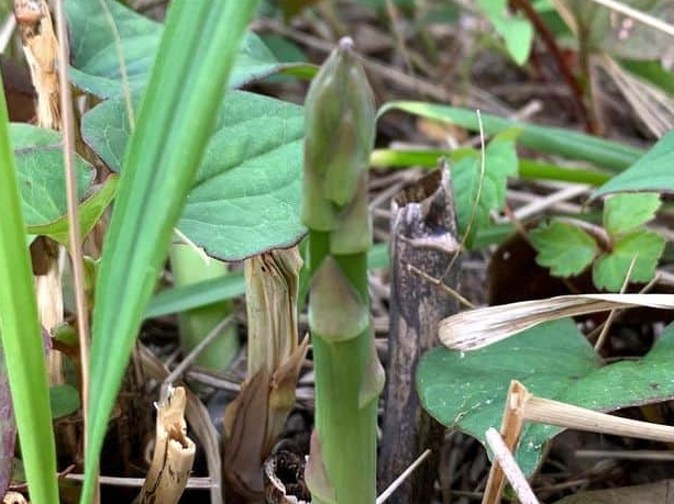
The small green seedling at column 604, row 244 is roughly 3.1 centimeters across.
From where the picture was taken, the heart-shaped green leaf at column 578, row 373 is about 34.8 centimeters away.
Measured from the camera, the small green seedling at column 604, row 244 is 41.7 centimeters away.
